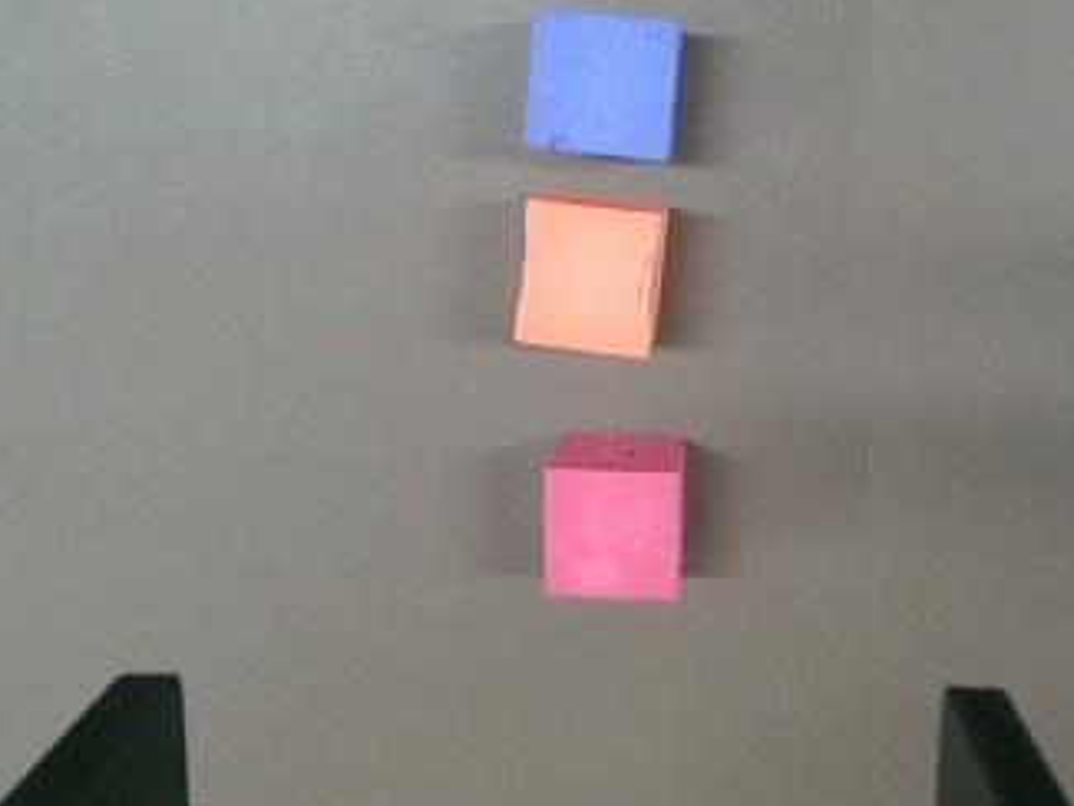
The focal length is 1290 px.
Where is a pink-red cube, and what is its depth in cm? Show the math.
Pixel: (609, 520)
Endpoints: (614, 434), (614, 599)
Apparent size = 599 - 434 = 165 px
Physical size ≈ 7.7 cm
Distance from the camera = focal length × physical size / apparent size = 1290 × 7.7 / 165 = 60.2 cm
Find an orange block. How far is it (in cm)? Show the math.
Pixel: (593, 279)
Endpoints: (584, 351), (598, 203)
Apparent size = √((598 - 584)² + (351 - 203)²) = 149 px
Physical size ≈ 6.4 cm
Distance from the camera = focal length × physical size / apparent size = 1290 × 6.4 / 149 = 55.4 cm
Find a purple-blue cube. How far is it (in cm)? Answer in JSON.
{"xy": [606, 84], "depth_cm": 54.1}
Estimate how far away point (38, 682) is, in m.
0.654
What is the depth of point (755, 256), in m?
0.604
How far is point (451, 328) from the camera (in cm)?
61.7
